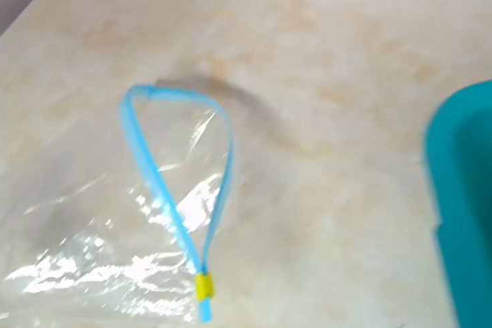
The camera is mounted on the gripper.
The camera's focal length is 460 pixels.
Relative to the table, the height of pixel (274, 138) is 0.000 meters.
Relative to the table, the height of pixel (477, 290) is 0.102 meters.
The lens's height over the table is 0.313 meters.
